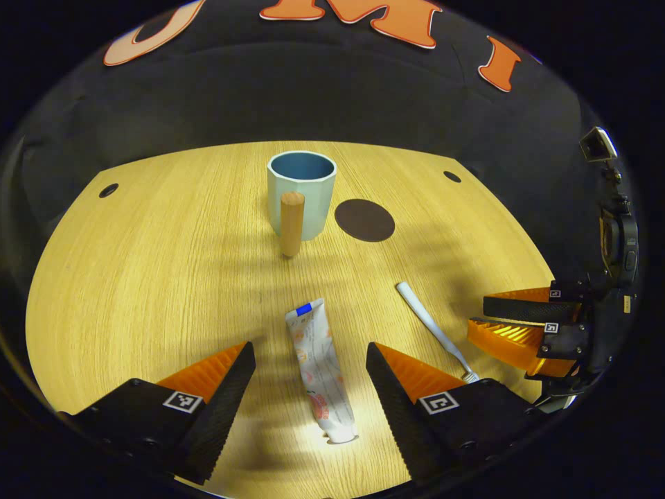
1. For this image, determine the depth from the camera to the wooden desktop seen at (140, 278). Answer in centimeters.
19.0 centimeters
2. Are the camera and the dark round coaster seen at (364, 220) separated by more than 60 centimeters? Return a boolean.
false
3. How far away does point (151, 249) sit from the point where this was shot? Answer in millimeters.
219 millimeters
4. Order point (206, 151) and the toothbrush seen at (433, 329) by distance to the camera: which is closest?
the toothbrush seen at (433, 329)
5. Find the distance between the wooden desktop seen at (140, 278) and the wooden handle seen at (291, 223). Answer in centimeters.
20.2 centimeters
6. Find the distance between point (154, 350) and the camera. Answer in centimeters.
14.5 centimeters
